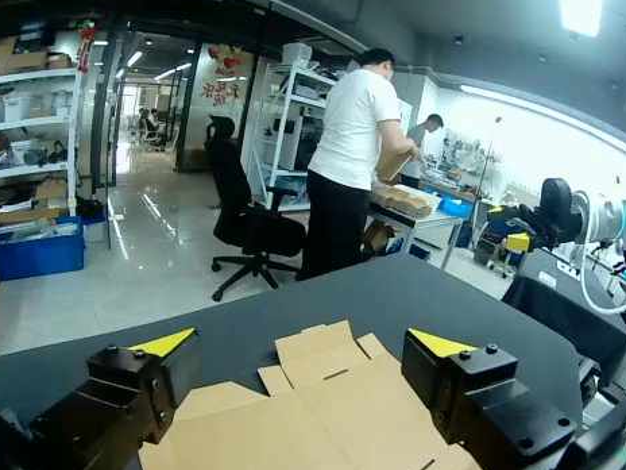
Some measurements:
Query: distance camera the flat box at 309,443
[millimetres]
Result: The flat box at 309,443 sits about 271 millimetres away.
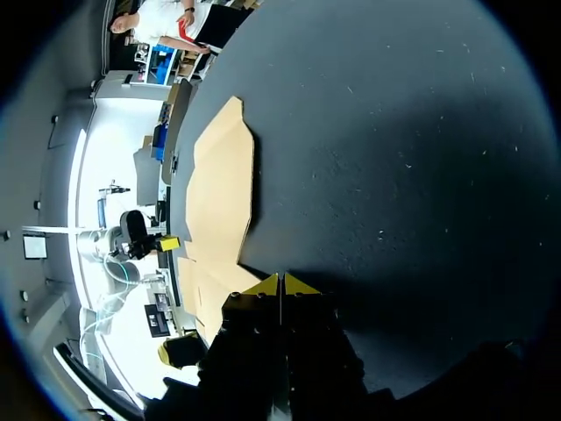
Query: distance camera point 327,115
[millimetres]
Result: Point 327,115 sits about 86 millimetres away.
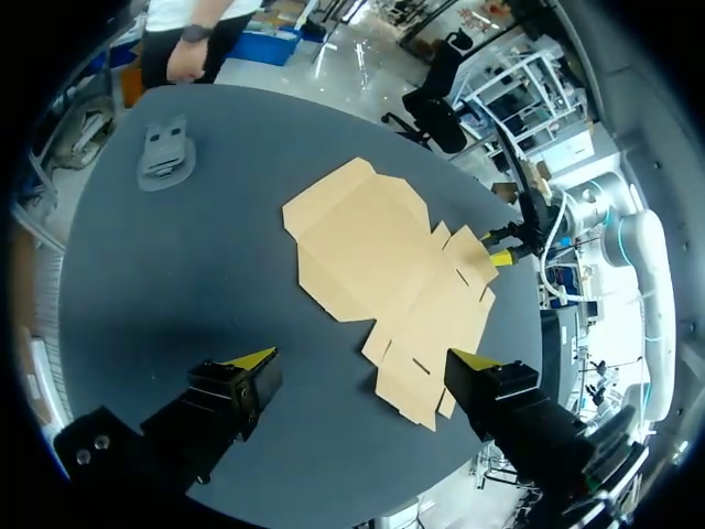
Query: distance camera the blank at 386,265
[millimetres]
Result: The blank at 386,265 sits about 326 millimetres away.
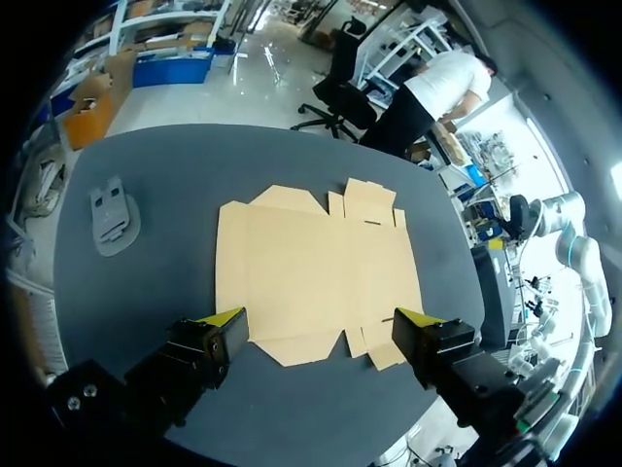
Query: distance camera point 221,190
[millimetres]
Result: Point 221,190 sits about 272 millimetres away.
